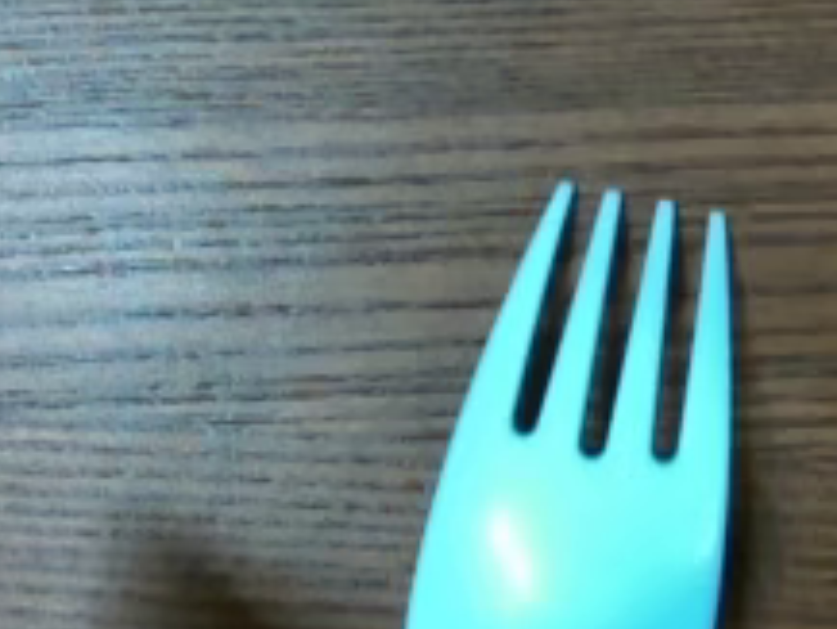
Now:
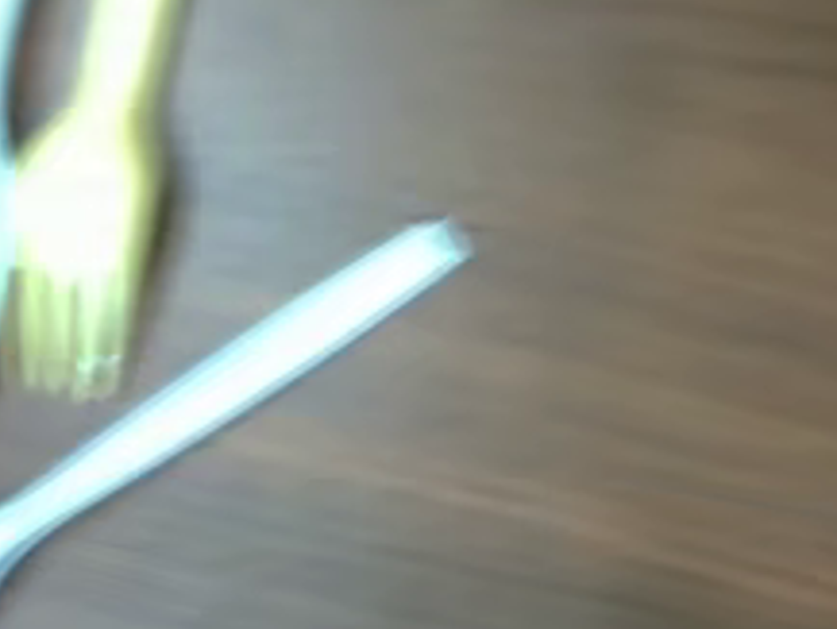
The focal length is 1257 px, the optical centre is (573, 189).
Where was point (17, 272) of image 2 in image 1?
out of view
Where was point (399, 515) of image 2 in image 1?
out of view
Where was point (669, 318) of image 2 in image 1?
out of view
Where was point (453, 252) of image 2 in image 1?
out of view
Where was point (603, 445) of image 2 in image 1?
out of view
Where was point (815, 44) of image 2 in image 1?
out of view
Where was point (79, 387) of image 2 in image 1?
out of view
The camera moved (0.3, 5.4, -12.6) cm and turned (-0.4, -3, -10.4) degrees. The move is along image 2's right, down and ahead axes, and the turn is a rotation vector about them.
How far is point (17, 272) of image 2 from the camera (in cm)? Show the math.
In image 1: out of view, so can't triangulate
Estimated depth ≈ 24.4 cm
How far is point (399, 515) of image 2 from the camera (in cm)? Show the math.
In image 1: out of view, so can't triangulate
Estimated depth ≈ 23.6 cm
